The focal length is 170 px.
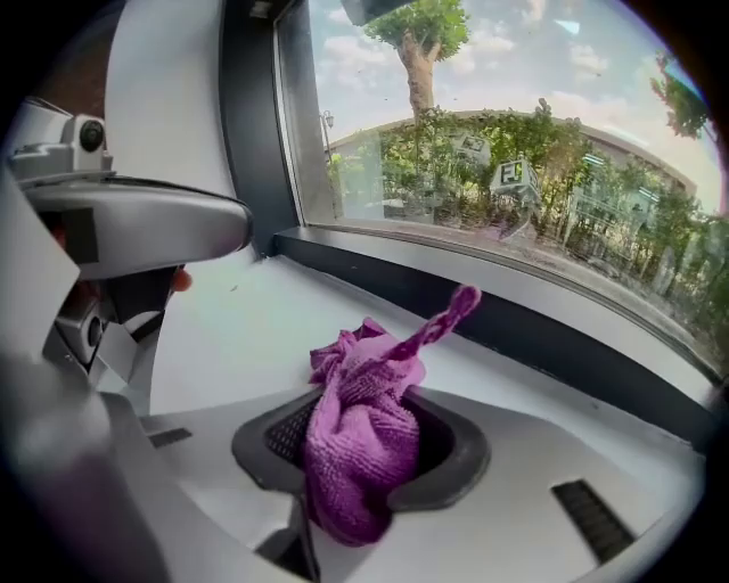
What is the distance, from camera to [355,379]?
0.076 metres

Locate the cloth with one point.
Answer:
(362,438)

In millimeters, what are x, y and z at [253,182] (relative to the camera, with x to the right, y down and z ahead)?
(-232, -237, 280)

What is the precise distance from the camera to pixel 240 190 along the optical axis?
0.269m

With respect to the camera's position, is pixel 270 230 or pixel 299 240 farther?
pixel 270 230

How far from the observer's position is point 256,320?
204 millimetres

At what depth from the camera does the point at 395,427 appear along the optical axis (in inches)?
2.41

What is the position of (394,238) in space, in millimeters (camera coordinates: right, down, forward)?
(40, -81, 228)

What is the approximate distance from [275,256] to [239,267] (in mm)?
92

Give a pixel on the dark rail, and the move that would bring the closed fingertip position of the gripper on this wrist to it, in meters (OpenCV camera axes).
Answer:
[513,325], offset (0.120, -0.032, 0.001)

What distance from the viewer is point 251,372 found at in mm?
143

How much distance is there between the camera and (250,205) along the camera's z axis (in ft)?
0.967

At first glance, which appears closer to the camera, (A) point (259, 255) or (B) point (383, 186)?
(B) point (383, 186)

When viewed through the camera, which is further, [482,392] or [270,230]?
[270,230]

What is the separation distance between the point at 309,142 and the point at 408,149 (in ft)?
0.826

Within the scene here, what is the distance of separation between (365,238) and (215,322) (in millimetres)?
256

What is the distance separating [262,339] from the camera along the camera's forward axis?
17.6cm

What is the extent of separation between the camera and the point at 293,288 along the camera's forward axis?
254mm

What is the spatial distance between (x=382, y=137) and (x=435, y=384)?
1.002 feet
